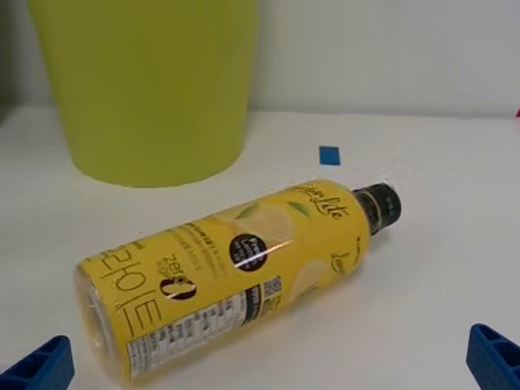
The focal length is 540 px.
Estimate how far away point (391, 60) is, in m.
0.56
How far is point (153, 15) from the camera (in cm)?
35.6
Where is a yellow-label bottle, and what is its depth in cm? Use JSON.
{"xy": [143, 306], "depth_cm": 24.6}
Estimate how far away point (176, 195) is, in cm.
43.2
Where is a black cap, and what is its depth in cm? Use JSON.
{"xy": [381, 206], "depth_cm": 35.1}
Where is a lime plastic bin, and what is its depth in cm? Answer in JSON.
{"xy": [143, 15], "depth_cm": 35.5}
